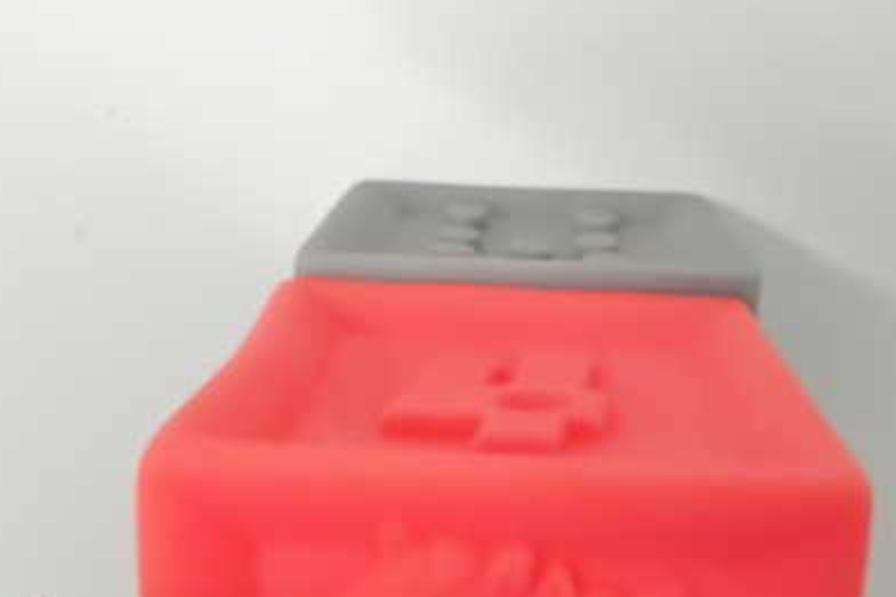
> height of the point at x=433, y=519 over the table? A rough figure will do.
~11 cm
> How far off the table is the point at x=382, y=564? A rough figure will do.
~11 cm
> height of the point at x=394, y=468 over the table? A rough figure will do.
~10 cm
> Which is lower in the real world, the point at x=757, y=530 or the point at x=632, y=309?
the point at x=632, y=309
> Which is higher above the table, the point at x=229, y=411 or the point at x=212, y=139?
the point at x=229, y=411
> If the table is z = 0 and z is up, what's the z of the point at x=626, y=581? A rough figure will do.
~11 cm
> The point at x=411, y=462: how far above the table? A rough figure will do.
~10 cm
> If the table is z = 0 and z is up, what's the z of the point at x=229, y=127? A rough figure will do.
~0 cm
